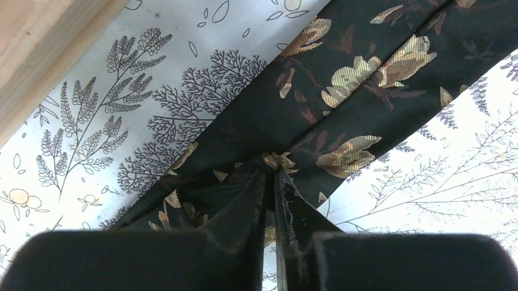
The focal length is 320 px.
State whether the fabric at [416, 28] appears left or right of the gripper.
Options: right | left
right
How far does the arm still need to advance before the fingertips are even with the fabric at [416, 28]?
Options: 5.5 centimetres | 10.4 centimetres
5.5 centimetres
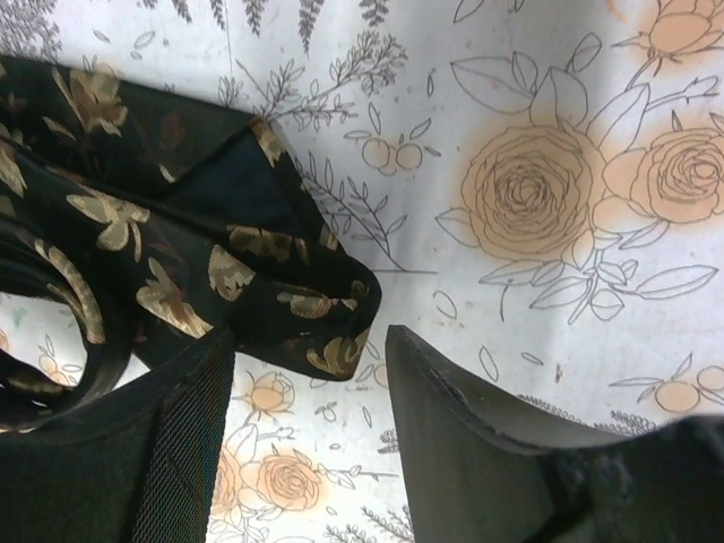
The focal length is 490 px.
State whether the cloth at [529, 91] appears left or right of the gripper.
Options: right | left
right
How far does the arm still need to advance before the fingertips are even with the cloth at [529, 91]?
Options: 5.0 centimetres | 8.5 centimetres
5.0 centimetres
